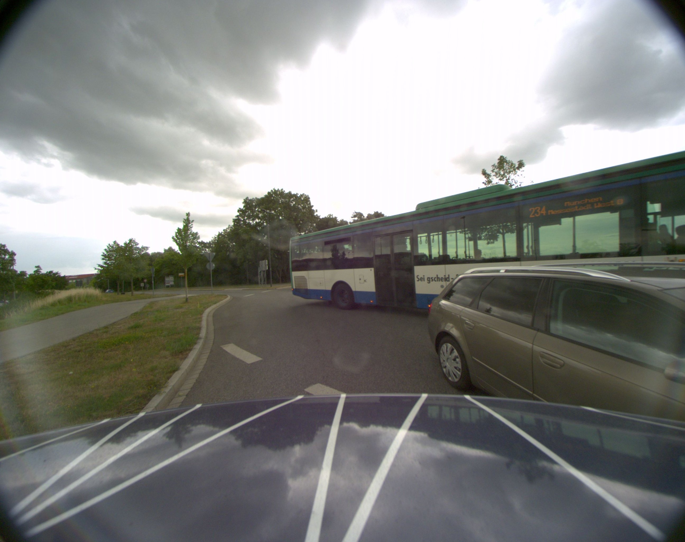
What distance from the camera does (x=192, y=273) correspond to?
5358 cm

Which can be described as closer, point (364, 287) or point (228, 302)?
point (364, 287)

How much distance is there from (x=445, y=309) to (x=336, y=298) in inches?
231

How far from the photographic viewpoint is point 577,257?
13.6ft

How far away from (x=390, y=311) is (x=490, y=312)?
19.2ft

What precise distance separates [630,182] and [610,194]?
0.26 m

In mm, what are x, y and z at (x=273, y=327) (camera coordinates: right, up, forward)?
(-2132, -1624, 7275)

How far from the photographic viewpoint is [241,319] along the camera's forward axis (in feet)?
29.3

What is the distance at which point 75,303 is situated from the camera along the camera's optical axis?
16.9m

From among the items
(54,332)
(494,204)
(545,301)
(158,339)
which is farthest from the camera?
(54,332)

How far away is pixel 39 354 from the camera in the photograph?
17.7ft

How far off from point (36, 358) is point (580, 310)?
9015mm

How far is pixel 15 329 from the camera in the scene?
8924 mm

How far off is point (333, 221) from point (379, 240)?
129 feet

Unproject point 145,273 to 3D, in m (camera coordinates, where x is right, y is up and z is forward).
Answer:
(-21.71, 0.05, 26.33)

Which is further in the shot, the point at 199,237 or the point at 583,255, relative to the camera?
the point at 199,237

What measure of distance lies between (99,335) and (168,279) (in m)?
70.7

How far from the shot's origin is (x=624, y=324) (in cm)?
142

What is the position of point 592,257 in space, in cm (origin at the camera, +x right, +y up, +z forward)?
(418, 27, 404)

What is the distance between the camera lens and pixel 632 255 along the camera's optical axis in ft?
12.3

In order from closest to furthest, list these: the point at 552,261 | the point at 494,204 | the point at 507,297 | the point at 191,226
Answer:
the point at 507,297
the point at 552,261
the point at 494,204
the point at 191,226

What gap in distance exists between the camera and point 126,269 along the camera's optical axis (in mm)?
24170
